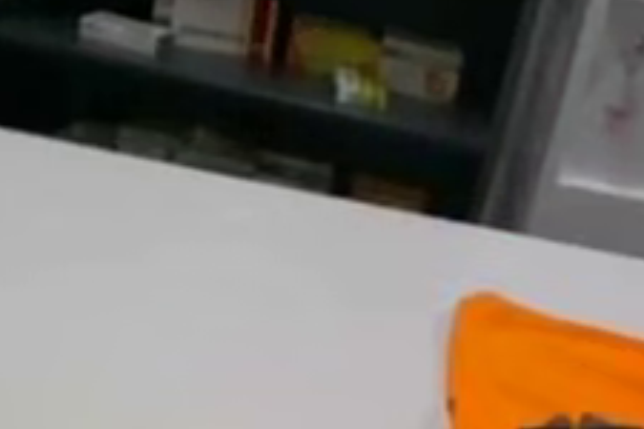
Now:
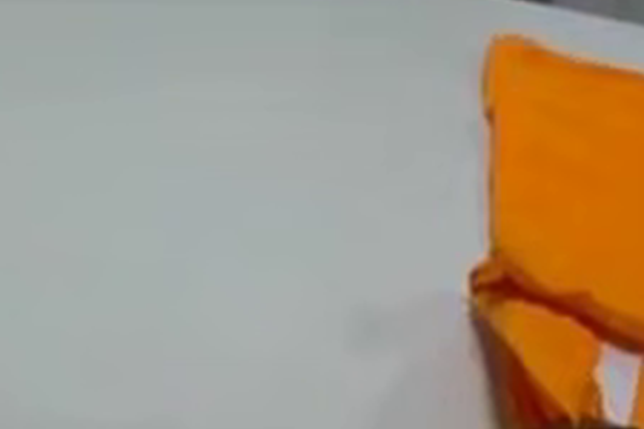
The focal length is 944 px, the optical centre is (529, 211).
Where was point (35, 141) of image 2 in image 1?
out of view
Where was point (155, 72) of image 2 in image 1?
[94, 371]
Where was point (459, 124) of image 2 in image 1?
[412, 416]
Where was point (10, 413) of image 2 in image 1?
out of view
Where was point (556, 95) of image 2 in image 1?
[519, 370]
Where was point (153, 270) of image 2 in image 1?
out of view
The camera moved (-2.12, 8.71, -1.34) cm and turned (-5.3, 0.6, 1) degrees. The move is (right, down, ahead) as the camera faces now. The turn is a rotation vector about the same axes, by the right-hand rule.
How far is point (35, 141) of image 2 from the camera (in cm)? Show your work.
Match in image 1: out of view, so can't triangulate
Depth ≈ 31.9 cm
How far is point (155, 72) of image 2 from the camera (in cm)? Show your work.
Match in image 1: (94, 371)
Lens distortion: small
With the camera's turn undone = (94, 371) rotated by (5.3, -0.6, -1) degrees = (89, 290)
Disparity in y = 290 − 72 = 218 px
Pixels from centre = 290 − 211 = 79 px
Depth = (focal length × move down − pixels from centre × move ahead) ÷ disparity = (944 × 8.71 − 79 × (-1.34)) ÷ 218 = (8222.24 − (-105.86)) ÷ 218 = 8328.1 ÷ 218 = 38.2 cm
